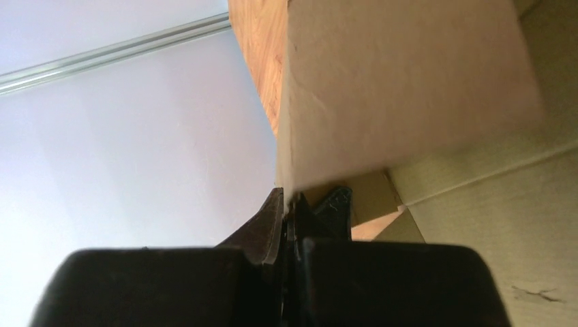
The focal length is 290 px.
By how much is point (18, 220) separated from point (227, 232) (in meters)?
0.484

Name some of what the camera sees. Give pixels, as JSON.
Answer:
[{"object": "cardboard panel", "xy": [403, 89]}]

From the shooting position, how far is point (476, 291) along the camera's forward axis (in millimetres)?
31

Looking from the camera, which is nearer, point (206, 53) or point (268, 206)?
point (268, 206)

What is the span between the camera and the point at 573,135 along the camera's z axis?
10.6 cm

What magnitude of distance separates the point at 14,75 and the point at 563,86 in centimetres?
94.0

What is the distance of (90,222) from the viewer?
70.0 cm

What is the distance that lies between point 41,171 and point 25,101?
0.172m

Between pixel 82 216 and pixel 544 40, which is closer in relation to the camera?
pixel 544 40

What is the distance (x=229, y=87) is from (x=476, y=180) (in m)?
0.689

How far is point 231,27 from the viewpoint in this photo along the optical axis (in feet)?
2.521

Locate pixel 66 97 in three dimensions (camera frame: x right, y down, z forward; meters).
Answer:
(-0.538, -0.159, 0.709)

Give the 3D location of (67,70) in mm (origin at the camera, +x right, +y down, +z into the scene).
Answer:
(-529, -221, 701)

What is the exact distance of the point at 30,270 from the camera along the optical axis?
0.676m

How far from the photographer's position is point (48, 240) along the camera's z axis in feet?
2.246

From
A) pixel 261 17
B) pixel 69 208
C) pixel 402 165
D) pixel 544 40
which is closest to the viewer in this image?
pixel 544 40

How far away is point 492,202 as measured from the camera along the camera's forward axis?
15.2 centimetres

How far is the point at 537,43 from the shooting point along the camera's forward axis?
0.355ft
